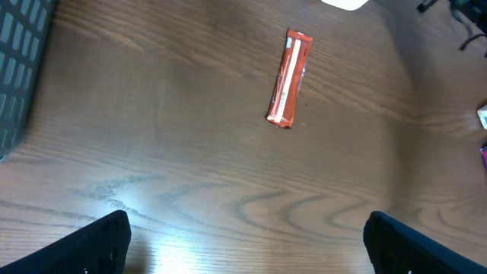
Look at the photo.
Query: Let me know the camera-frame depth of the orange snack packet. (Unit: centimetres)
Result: 44.2
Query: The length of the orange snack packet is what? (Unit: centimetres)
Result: 17.4
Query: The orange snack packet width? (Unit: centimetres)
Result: 4.5
